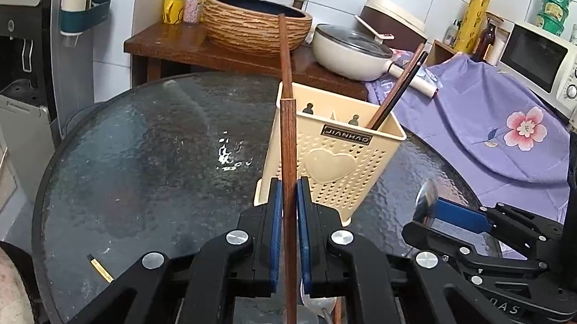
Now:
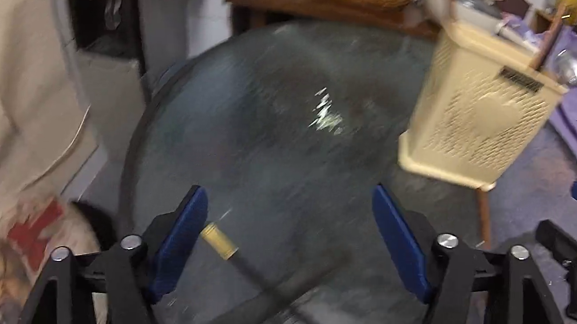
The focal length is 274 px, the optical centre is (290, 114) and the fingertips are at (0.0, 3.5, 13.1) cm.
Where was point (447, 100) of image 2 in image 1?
[277, 155]
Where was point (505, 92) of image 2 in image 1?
[333, 145]
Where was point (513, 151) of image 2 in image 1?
[358, 192]
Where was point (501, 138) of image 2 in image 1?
[341, 182]
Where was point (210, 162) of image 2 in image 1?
[109, 205]
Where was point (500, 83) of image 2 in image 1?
[325, 139]
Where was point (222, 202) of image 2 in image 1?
[111, 240]
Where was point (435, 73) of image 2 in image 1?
[272, 130]
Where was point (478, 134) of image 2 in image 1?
[316, 180]
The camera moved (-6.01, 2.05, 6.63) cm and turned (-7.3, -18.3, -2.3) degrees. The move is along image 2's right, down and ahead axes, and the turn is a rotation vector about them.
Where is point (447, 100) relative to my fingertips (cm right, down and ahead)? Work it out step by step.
In image 1: (277, 155)
Lens distortion: too large to triangulate
Estimated depth ≈ 21.7 cm
Right of the camera ≈ 14.1 cm
Down from the camera ≈ -1.3 cm
Offset = (right, down, depth) - fingertips = (14.1, -1.3, 21.7) - (0.0, 3.5, 13.1) = (14.1, -4.8, 8.6) cm
Between the fingers? no
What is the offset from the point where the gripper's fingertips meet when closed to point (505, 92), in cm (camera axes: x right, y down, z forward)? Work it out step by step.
In image 1: (333, 145)
Lens distortion: too large to triangulate
Estimated depth ≈ 18.8 cm
Right of the camera ≈ 19.2 cm
Down from the camera ≈ -2.0 cm
Offset = (right, down, depth) - fingertips = (19.2, -2.0, 18.8) - (0.0, 3.5, 13.1) = (19.2, -5.5, 5.7) cm
Between the fingers? no
